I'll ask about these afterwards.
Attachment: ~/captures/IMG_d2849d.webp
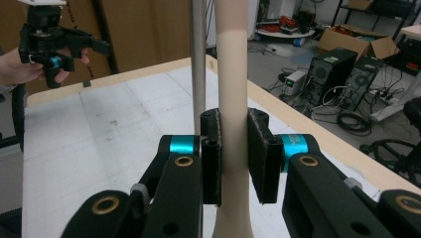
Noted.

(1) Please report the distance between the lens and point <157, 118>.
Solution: 20 inches
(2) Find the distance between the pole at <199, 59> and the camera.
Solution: 11 inches
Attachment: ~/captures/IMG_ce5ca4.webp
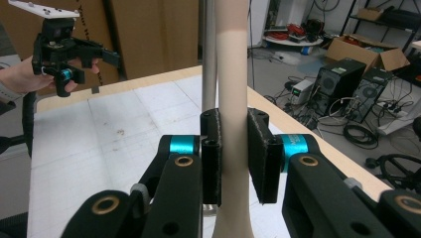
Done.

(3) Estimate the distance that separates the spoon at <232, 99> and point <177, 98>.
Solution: 21 inches
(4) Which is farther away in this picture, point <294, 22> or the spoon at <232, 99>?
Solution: point <294, 22>
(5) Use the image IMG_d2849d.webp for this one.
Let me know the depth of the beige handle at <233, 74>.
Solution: 3 inches
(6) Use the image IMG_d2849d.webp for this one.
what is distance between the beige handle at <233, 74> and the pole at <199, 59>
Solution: 8 inches
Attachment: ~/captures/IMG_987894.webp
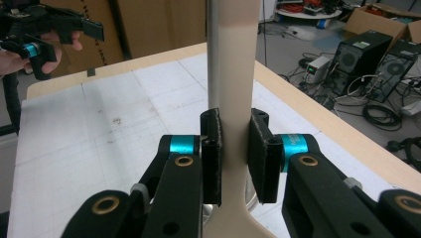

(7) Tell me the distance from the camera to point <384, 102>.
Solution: 61 inches
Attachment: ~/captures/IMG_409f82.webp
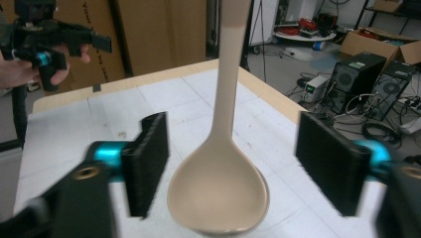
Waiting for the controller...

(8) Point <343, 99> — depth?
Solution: 62 inches
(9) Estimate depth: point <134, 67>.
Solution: 70 inches
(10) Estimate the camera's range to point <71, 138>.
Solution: 17 inches
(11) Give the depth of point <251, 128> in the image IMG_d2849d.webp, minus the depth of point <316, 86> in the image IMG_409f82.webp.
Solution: -62 inches
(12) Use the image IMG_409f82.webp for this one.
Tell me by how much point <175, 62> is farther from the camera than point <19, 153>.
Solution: 29 inches
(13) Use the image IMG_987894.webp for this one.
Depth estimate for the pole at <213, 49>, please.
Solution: 8 inches
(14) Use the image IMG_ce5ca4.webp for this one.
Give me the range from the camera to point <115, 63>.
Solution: 17 inches
